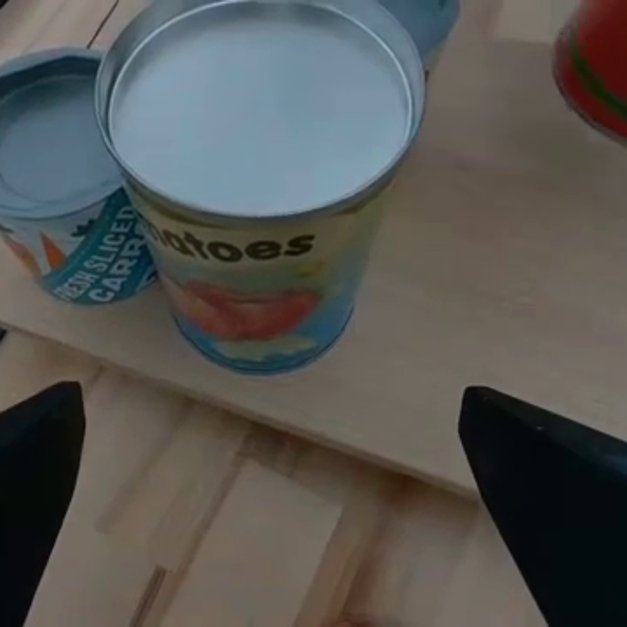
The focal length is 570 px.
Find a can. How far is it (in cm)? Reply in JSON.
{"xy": [258, 103], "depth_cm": 11.9}
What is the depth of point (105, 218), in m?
0.16
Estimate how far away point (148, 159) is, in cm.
11.3
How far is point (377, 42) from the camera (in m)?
0.12
